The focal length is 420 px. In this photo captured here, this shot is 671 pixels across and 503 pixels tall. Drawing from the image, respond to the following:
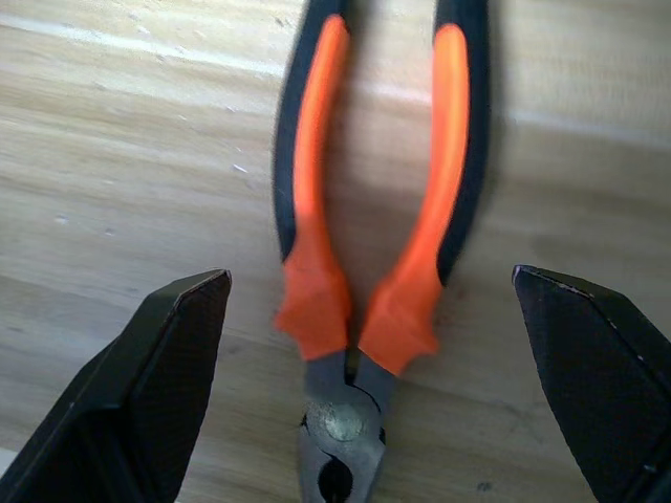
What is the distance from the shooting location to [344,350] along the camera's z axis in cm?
11.2

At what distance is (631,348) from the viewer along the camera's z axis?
0.063m

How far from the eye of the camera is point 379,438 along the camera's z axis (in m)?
0.111

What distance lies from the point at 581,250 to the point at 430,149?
0.171ft

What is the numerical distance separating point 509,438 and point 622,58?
11.4 cm

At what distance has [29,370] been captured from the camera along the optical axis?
0.447 ft

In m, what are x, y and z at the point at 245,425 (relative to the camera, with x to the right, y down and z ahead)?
(-0.026, 0.055, 0.127)

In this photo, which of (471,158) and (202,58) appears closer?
(471,158)

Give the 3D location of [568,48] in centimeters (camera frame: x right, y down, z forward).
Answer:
(6.7, -5.6, 11.7)

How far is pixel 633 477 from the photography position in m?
0.062

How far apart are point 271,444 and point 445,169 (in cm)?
9.6

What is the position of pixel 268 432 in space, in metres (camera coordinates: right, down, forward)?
(-0.019, 0.057, 0.127)

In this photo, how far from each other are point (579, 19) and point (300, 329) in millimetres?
117

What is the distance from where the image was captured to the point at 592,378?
72mm

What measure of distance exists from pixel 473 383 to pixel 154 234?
0.107 meters

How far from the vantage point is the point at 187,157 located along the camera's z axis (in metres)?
0.128

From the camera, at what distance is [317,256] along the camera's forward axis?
11.1cm

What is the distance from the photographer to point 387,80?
120mm

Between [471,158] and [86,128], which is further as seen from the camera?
[86,128]

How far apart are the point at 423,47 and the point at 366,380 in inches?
3.76
